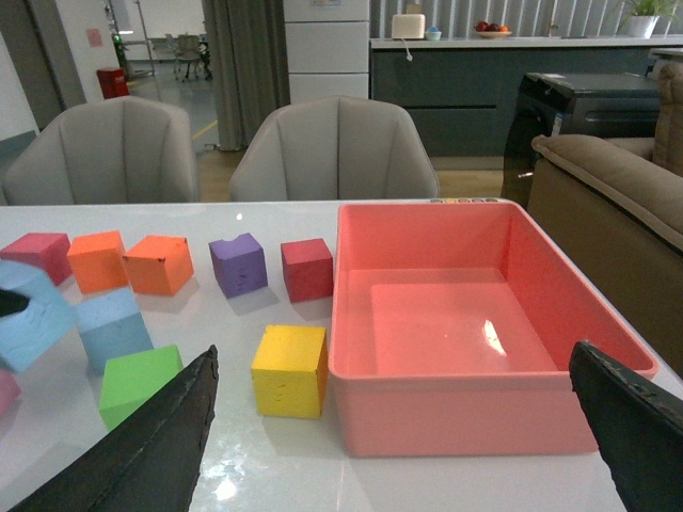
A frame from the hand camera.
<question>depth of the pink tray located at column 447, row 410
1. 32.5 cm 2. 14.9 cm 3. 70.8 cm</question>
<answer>1.</answer>
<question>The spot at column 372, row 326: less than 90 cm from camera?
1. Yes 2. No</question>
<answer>1.</answer>
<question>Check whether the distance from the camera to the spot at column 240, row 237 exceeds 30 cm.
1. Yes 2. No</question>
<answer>1.</answer>
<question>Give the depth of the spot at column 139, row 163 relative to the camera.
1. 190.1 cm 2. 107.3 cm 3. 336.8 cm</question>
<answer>2.</answer>
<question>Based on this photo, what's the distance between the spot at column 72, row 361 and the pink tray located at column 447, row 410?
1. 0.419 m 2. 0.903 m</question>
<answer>1.</answer>
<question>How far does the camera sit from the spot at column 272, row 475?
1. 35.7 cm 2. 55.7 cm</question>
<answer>1.</answer>
